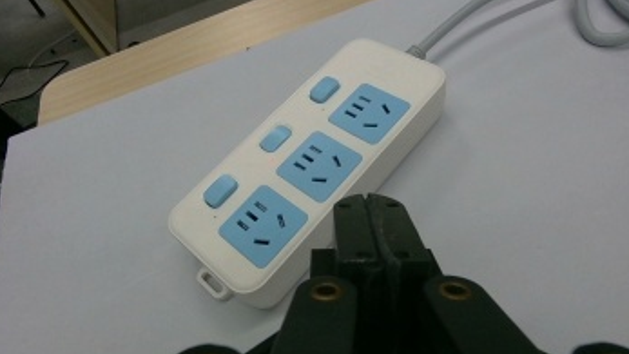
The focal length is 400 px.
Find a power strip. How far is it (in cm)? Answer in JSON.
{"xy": [312, 164], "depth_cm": 20.4}
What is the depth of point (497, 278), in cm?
19.0
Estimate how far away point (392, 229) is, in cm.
9.3
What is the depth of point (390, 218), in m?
0.101
